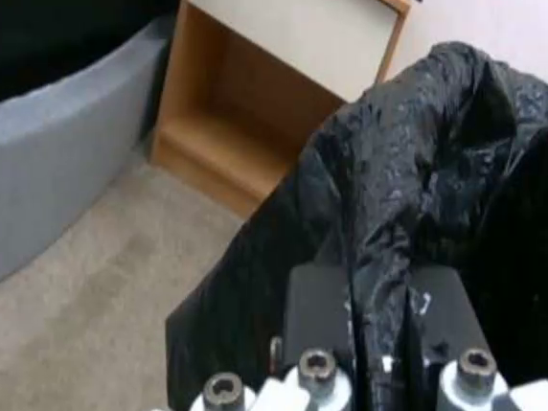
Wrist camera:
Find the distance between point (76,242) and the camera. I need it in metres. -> Close to 0.788 m.
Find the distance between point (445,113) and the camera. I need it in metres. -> Close to 0.148 m.
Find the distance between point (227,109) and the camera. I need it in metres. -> Close to 1.205 m.
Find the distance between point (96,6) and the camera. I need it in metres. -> Close to 0.762 m.
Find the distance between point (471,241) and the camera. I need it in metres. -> Close to 0.167 m.
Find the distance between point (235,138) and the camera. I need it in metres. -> Close to 1.112 m.
